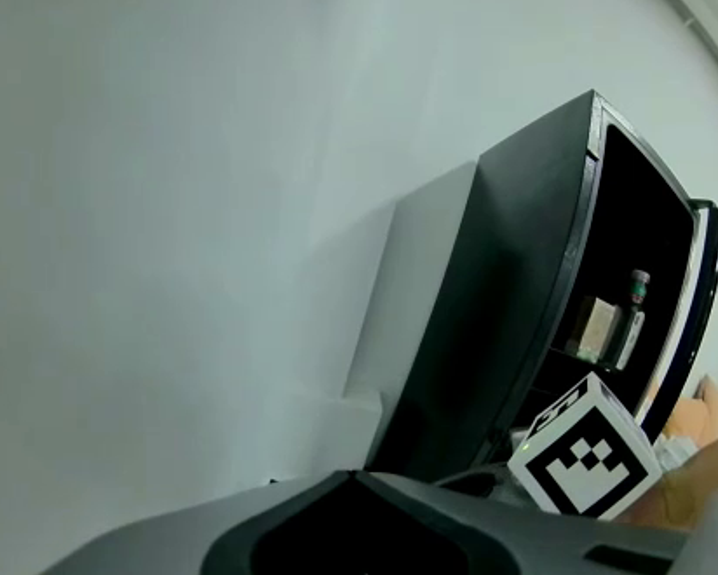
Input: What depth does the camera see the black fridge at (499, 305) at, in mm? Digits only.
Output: 401
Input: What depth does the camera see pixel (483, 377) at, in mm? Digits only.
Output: 381
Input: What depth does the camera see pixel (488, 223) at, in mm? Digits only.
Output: 504
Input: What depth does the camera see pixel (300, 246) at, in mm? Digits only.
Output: 523
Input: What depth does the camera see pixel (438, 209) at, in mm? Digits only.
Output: 628
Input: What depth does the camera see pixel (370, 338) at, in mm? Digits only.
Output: 651
